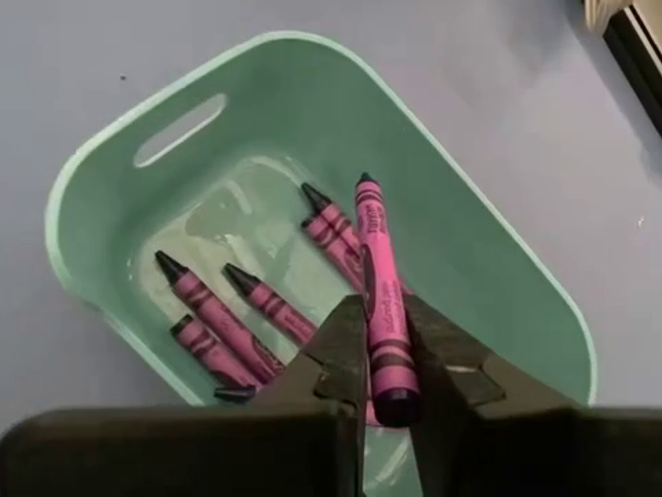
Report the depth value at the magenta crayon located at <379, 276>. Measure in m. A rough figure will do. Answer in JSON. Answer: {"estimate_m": 0.10}
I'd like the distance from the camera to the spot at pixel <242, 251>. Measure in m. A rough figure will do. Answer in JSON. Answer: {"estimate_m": 0.17}
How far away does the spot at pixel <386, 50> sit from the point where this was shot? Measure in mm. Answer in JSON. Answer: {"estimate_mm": 225}
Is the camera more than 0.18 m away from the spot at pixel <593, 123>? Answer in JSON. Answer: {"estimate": true}
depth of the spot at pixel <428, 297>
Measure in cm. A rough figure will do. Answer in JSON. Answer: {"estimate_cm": 19}
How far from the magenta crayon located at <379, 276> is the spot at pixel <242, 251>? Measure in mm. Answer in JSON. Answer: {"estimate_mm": 84}
